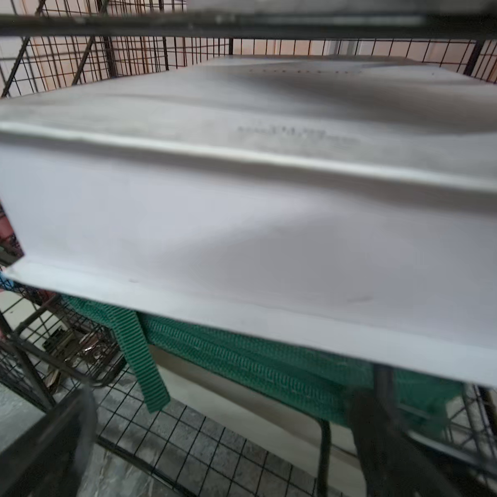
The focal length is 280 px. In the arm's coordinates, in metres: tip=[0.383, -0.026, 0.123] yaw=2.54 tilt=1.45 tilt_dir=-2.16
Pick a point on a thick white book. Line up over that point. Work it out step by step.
Thick white book: at (273, 237)
Spot straight below the gripper: (226, 403)
Offset right in the image ≈ 0.013 m
Offset up in the image ≈ 0.006 m
Image right, in the arm's axes = (cos(yaw), sin(yaw)) = (cos(2.54), sin(2.54)) = (-0.824, 0.566)
Image up, in the arm's axes = (-sin(yaw), cos(yaw)) = (-0.566, -0.824)
Move = offset right × image right + offset up × image up = 0.013 × (-0.824, 0.566) + 0.006 × (-0.566, -0.824) = (-0.014, 0.002) m
Goal = tip + move = (0.383, -0.026) + (-0.014, 0.002) = (0.369, -0.024) m
Distance to move = √((-0.014)² + 0.002²) = 0.014 m
Lined up to begin with (within 0.02 m)? 0.014 < 0.02, so yes
